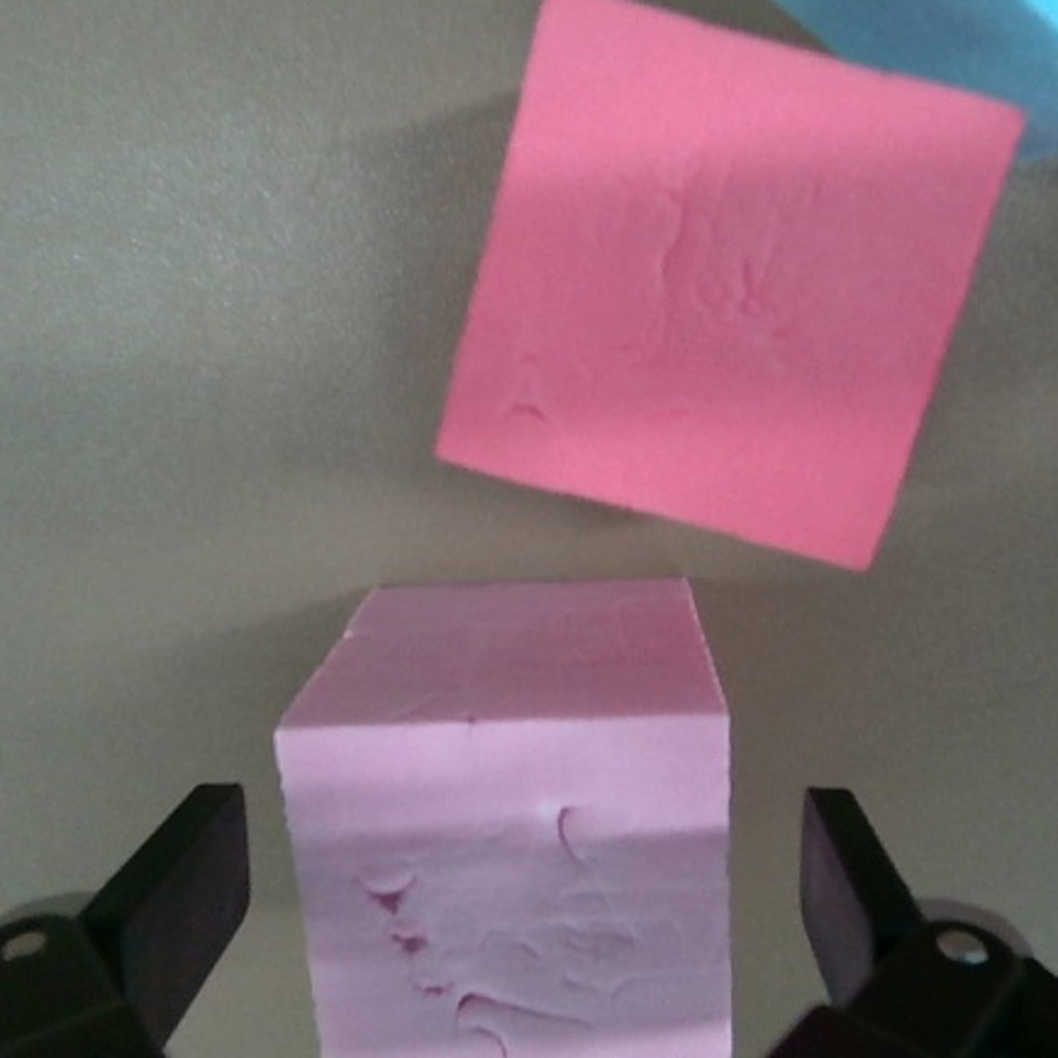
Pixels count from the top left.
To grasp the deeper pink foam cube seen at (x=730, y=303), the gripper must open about 5.9 centimetres.
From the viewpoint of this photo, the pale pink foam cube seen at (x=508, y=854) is 13.5 centimetres away.
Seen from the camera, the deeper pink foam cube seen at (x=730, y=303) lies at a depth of 11.7 centimetres.
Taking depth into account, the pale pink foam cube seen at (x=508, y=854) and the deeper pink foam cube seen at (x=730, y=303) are 8.3 centimetres apart.
